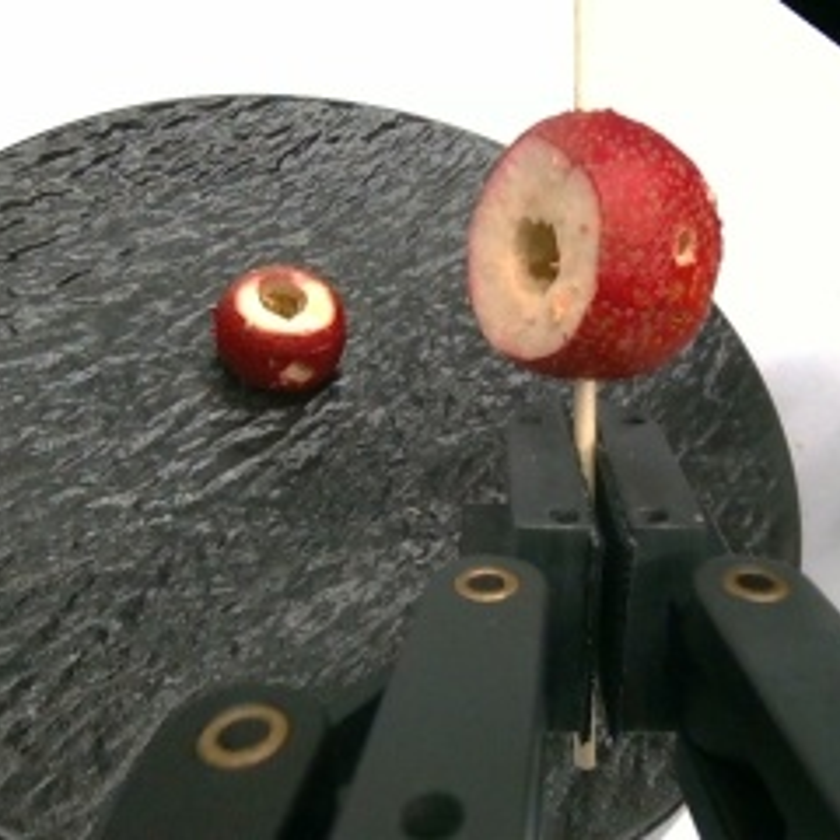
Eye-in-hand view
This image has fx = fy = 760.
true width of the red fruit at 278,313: 27 millimeters.
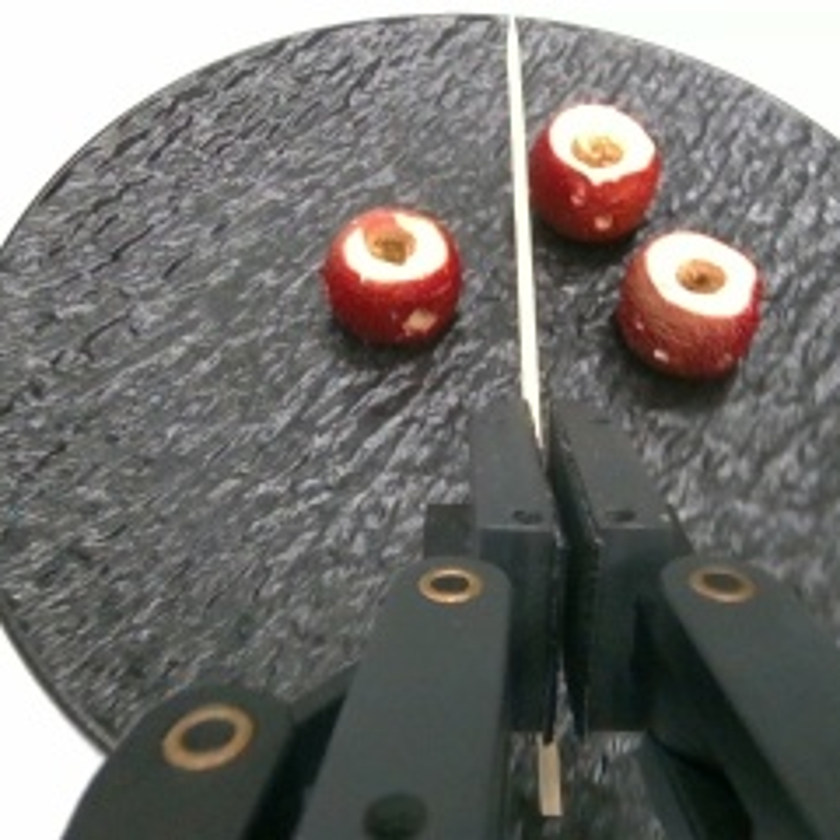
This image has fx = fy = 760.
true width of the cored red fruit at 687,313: 27 millimeters.
